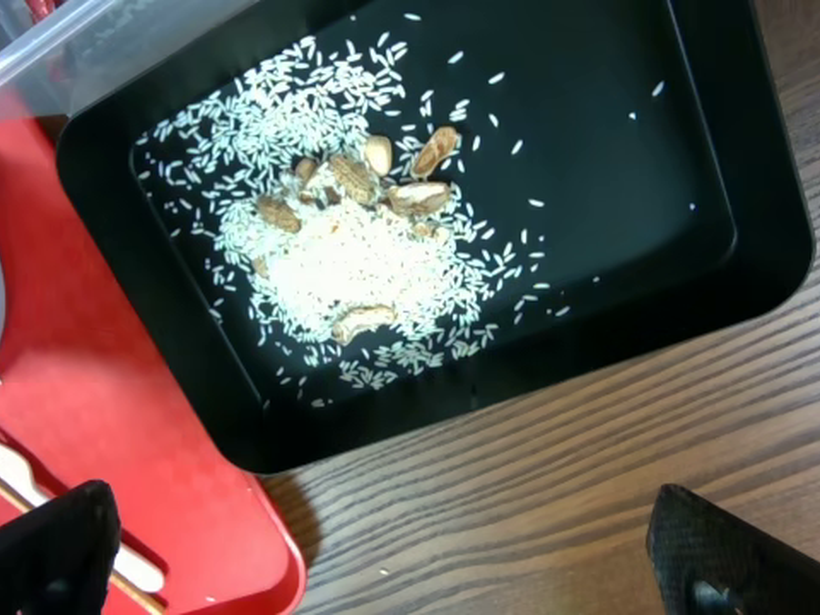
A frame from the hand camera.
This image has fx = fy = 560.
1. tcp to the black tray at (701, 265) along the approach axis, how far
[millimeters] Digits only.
162
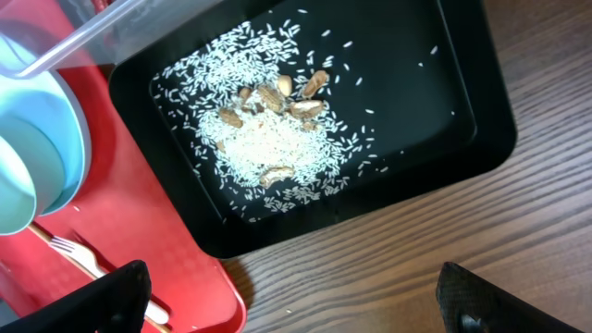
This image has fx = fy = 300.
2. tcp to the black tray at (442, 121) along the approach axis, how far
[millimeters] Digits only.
168
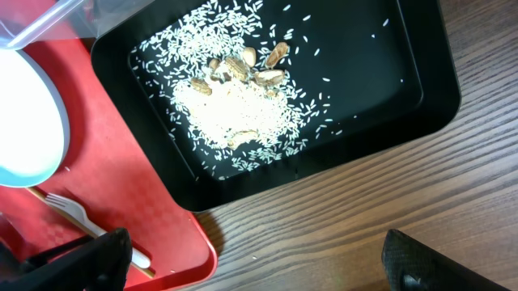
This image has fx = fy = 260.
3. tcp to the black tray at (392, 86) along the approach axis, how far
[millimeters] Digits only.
167
